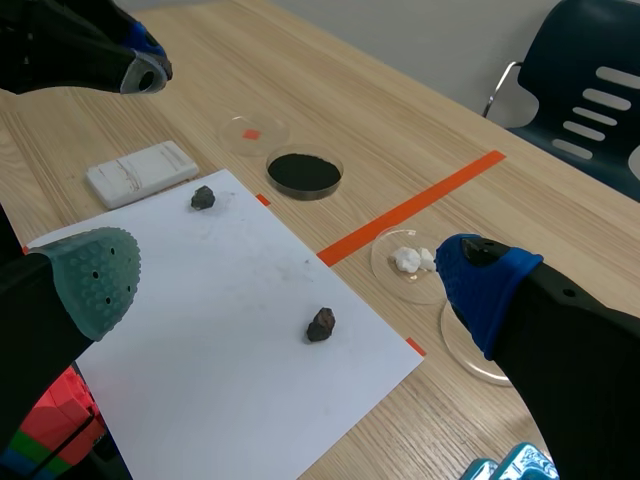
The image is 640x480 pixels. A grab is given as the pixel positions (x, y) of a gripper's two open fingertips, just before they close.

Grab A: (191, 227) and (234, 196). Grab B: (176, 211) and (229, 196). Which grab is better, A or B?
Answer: B

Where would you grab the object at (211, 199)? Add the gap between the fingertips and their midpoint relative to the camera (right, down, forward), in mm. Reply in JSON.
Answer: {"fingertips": [[179, 218], [226, 190]], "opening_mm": 61, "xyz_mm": [-129, -36, 411]}

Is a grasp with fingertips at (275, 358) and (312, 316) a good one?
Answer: No

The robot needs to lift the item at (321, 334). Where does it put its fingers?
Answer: [[303, 315], [341, 343]]

